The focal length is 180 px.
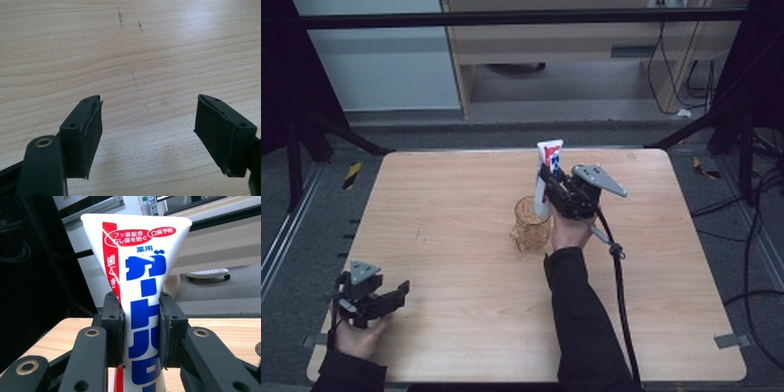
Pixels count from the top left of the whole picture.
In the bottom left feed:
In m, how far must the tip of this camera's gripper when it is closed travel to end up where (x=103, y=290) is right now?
1.628

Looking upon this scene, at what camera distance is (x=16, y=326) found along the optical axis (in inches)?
48.68

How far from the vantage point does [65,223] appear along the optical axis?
1533mm

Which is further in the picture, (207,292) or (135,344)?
(207,292)

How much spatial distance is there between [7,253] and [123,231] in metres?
1.448

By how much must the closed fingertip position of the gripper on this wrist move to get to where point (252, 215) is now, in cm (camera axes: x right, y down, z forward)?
(59.0, -38.7, 77.5)

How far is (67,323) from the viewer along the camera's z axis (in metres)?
0.567

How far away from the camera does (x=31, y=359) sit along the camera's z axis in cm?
5.9

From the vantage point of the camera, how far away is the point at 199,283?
5.920ft

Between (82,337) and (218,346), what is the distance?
0.050m

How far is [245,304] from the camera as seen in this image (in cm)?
130.6

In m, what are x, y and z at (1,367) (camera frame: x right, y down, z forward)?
(-0.860, 0.495, 1.139)

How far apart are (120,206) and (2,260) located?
94.8 cm

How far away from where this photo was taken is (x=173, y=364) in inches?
3.23

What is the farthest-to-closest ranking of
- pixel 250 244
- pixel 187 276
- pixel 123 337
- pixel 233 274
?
1. pixel 187 276
2. pixel 233 274
3. pixel 250 244
4. pixel 123 337

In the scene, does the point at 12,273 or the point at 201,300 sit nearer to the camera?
the point at 12,273

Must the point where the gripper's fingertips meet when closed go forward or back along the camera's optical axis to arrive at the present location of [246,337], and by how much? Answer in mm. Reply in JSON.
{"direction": "forward", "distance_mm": 201}

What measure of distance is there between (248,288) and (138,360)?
66.48 inches

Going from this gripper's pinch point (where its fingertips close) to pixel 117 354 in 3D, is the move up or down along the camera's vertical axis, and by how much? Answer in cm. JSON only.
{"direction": "down", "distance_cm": 2.1}

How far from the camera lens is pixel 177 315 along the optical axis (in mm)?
78

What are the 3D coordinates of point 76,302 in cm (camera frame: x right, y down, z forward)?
(-49.1, 7.7, 158.2)

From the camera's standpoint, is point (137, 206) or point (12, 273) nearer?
point (12, 273)

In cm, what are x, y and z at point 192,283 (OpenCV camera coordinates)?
(63.4, -11.4, 186.4)

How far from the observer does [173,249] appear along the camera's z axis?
0.291 feet

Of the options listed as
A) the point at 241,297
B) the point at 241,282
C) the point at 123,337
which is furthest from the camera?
the point at 241,282

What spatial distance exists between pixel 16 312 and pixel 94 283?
0.707 metres

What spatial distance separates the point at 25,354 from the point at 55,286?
1.130 m
